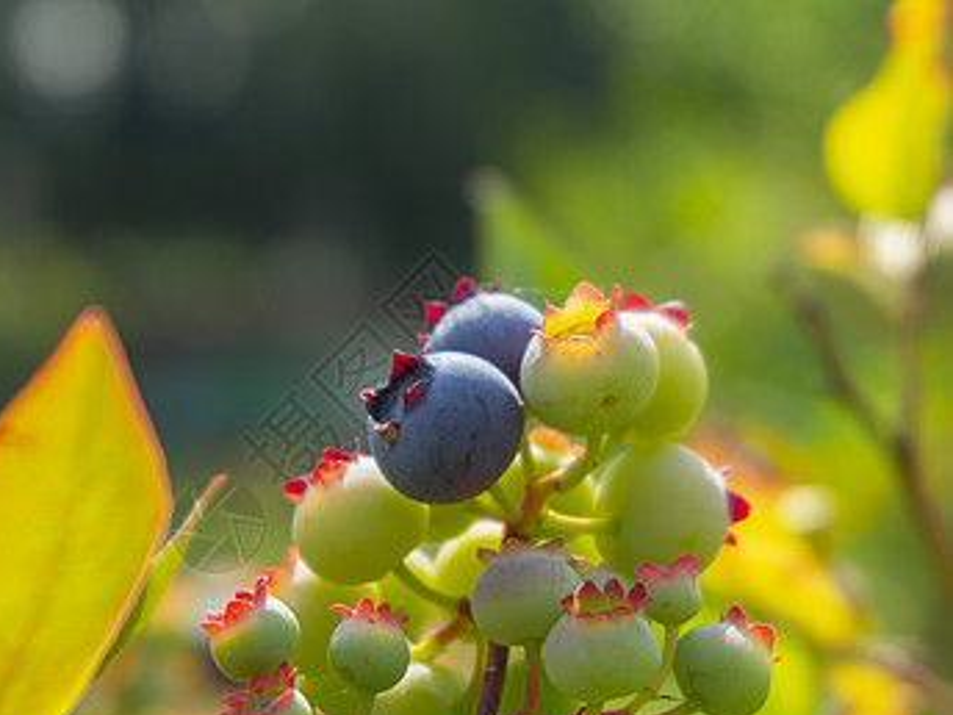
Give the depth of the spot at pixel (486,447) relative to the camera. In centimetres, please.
It's 18cm away.
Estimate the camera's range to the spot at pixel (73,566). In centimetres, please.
It's 15cm away.
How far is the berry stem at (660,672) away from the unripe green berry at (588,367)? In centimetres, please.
They're about 3cm apart.
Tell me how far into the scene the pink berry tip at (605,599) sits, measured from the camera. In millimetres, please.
The camera is 175mm from the pink berry tip at (605,599).
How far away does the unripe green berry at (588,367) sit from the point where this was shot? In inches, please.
The depth is 7in.
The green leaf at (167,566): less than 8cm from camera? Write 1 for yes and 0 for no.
0
